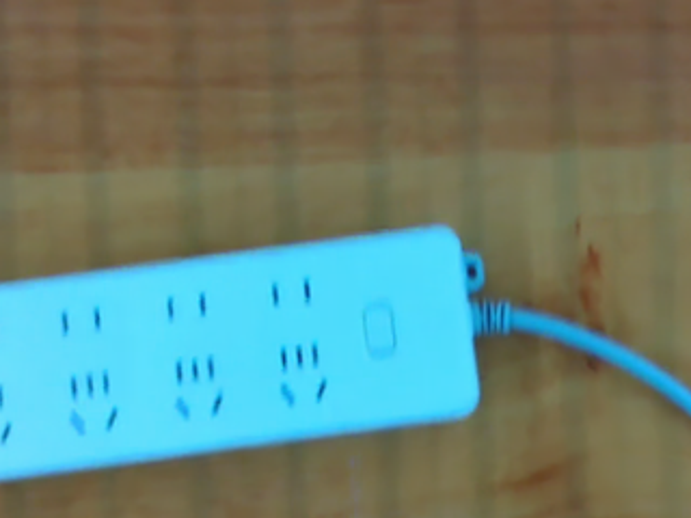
1. How far would I have to move to get from the button located at x=385, y=326 to pixel x=283, y=141 in a straight line?
0.094 m
2. Say the depth of the button located at x=385, y=326.
0.386 m
3. Pixel x=217, y=184 is how far from the camera?
0.421 m
4. Work out how far pixel x=631, y=242 is from the camera's viewpoint.
0.409 m
5. how far away is pixel x=283, y=141 from the camera in this shot
0.420 m
6. What depth would a depth sensor at the camera report for pixel x=666, y=452?
0.403 m
7. Estimate the distance from the camera to pixel x=579, y=316.
0.408 m
